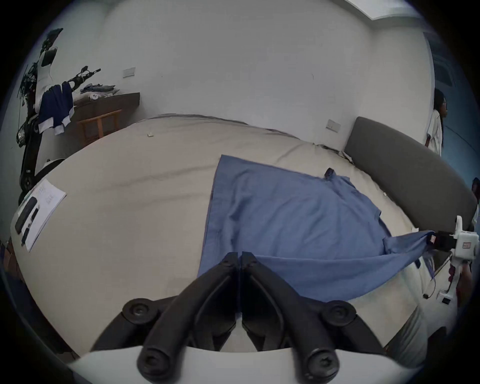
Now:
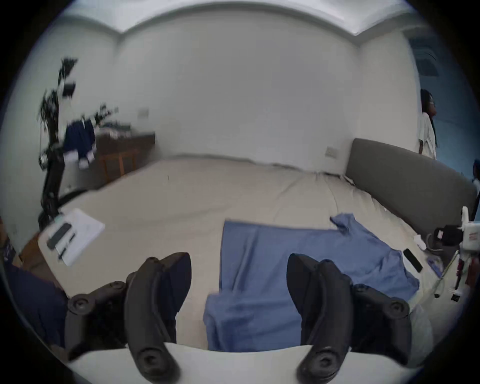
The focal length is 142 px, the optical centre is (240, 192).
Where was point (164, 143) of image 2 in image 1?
[150, 104]
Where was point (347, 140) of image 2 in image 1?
[350, 117]
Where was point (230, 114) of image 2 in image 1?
[225, 72]
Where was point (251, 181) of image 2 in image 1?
[244, 143]
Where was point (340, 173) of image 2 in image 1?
[339, 149]
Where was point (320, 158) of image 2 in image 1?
[320, 130]
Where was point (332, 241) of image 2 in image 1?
[341, 220]
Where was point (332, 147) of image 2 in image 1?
[334, 121]
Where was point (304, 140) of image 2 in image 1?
[305, 108]
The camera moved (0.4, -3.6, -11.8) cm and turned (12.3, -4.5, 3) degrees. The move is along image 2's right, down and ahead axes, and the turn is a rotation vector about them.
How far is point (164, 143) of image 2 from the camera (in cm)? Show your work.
Same point in image 1: (150, 104)
Lens distortion: too large to triangulate
Depth by eye ≈ 139.5 cm
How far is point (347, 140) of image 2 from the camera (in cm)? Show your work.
Same point in image 1: (350, 117)
Lens distortion: too large to triangulate
Depth by eye ≈ 124.6 cm
